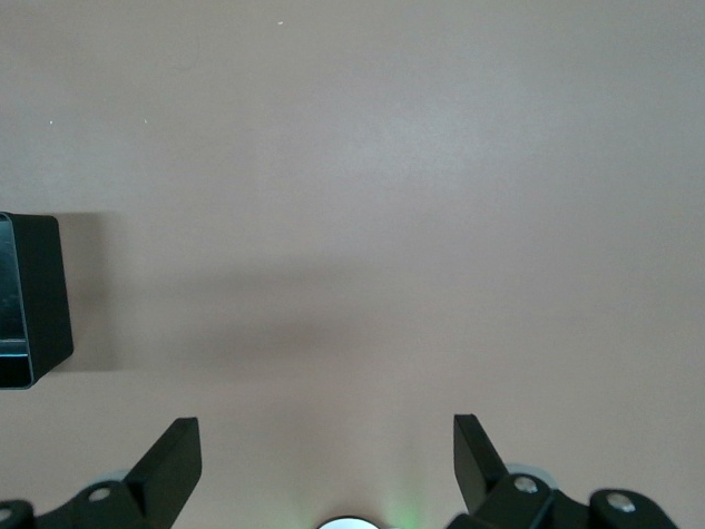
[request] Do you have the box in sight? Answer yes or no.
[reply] yes
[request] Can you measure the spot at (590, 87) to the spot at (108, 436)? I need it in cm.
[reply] approx. 93.0 cm
